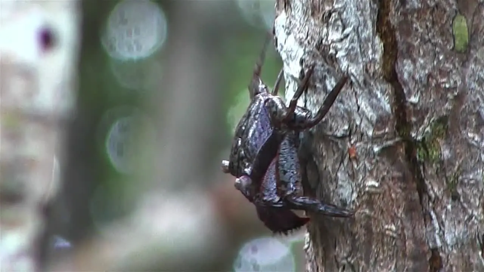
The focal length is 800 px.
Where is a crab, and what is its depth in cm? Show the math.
Pixel: (276, 152)
Endpoints: (268, 36), (280, 232)
Span in pixels = √((280 − 268)² + (232 − 36)²) = 196 px
True span ≈ 4.6 cm
Depth = focal length × true span / span in pixels = 800 × 4.6 / 196 = 18.8 cm
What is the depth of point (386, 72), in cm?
16.4
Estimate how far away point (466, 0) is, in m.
0.159
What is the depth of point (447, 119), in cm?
16.2
